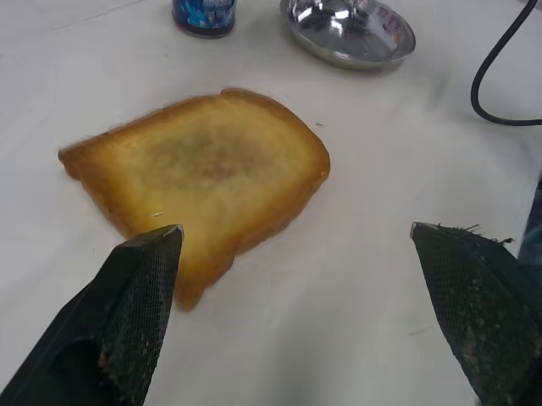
Prompt: what depth is the surface at 188,292 at
(in mm) Answer in JSON.
Response: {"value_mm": 154}

Prompt: Could you tell me how far apart the surface at 291,238 and the surface at 188,292 really are, in mm? Answer in JSON.
Response: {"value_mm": 70}

Prompt: Which object lies further away from the lens, the surface at 334,204 or the surface at 98,163? Answer in JSON.
Response: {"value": "surface at 334,204"}

Prompt: Is the surface at 435,131 nearer to the point the photo was taken from than the surface at 272,255? Answer in JSON.
Response: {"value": false}

Prompt: Tell me the distance from the camera to the surface at 291,238. (in mm) Answer in JSON.
Response: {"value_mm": 198}

Prompt: Depth to the surface at 58,192, please. (in mm) Answer in JSON.
Response: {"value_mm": 188}

